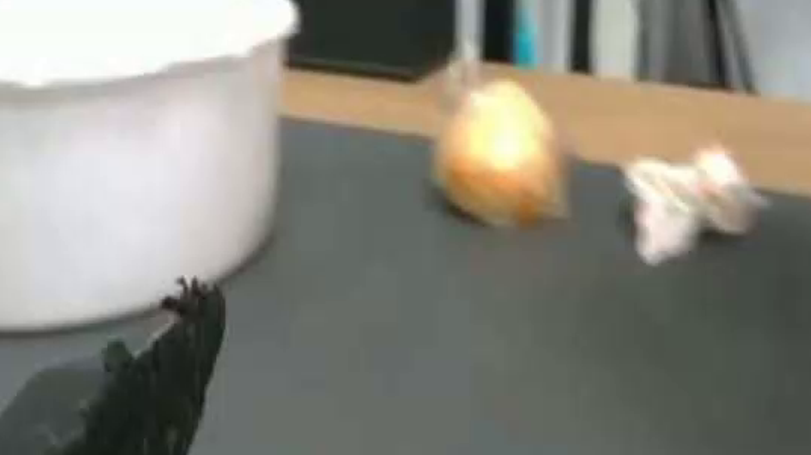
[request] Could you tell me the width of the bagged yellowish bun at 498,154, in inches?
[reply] I'd estimate 2.9 inches.
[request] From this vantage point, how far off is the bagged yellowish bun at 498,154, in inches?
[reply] Its depth is about 16.7 inches.
